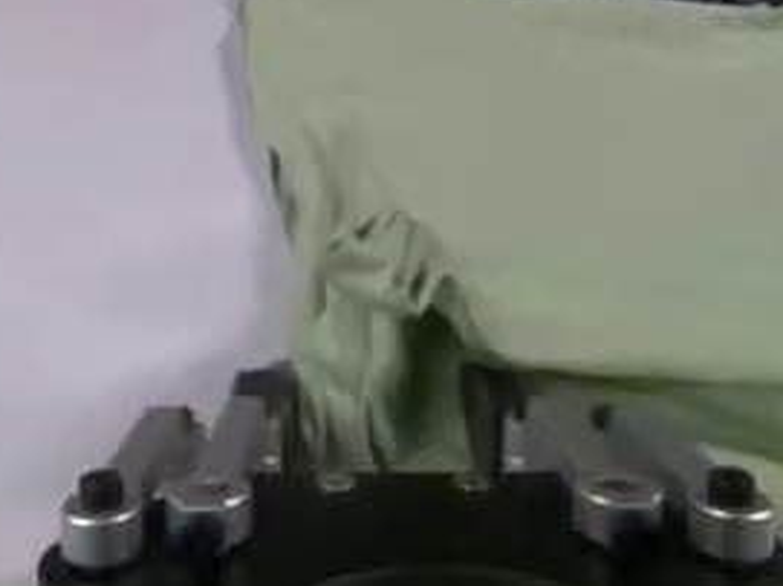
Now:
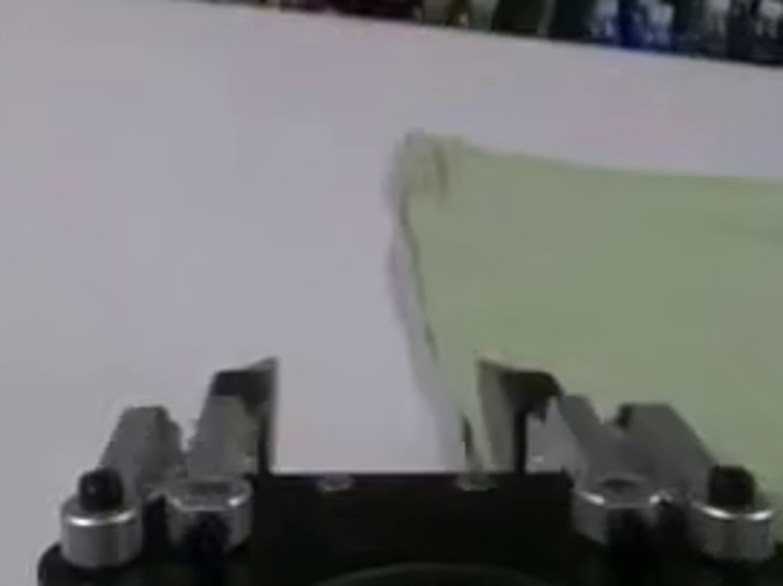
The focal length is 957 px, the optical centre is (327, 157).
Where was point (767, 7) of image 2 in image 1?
out of view
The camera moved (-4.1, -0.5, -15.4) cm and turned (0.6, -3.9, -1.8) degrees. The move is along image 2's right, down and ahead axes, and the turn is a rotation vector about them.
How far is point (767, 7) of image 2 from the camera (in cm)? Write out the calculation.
In image 1: out of view, so can't triangulate
Depth by eye ≈ 141.1 cm
